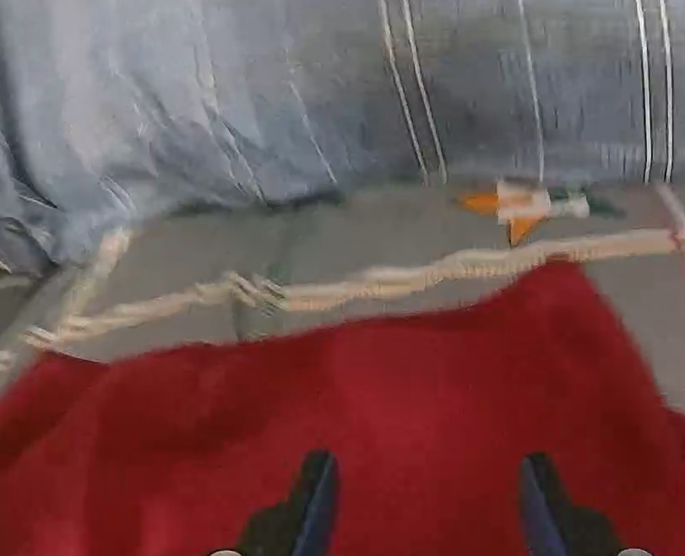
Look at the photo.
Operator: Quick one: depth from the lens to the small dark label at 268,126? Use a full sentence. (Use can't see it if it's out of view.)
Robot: can't see it
